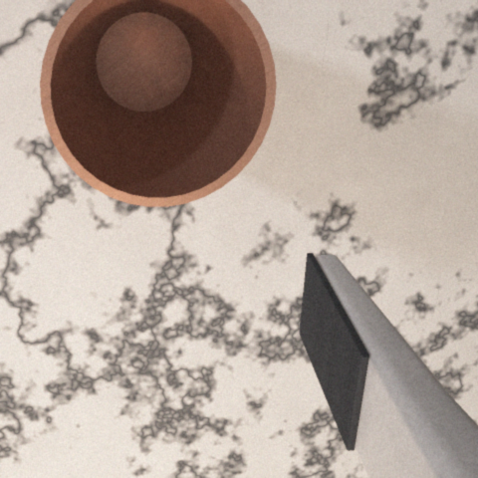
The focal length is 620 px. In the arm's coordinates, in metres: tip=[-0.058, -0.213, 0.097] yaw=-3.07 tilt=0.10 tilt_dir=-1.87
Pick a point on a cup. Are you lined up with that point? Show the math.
Cup: pixel (157, 96)
Going straight down, the gripper lands at: (101, 157)
Error right in the image ~ 0.025 m
Error up in the image ~ 0.008 m
Image right, in the arm's axes = (cos(yaw), sin(yaw)) = (cos(-3.07), sin(-3.07)) = (-0.997, -0.072)
Image up, in the arm's axes = (-sin(yaw), cos(yaw)) = (0.072, -0.997)
Move = error right * image right + error up * image up = 0.025 * (-0.997, -0.072) + 0.008 * (0.072, -0.997) = (-0.024, -0.010) m
Target = tip + move = (-0.058, -0.213) + (-0.024, -0.010) = (-0.082, -0.223) m
Distance to move = sqrt((-0.024)**2 + (-0.010)**2) = 0.026 m
Lined up (within 0.02 m)? 0.026 >= 0.02, so no
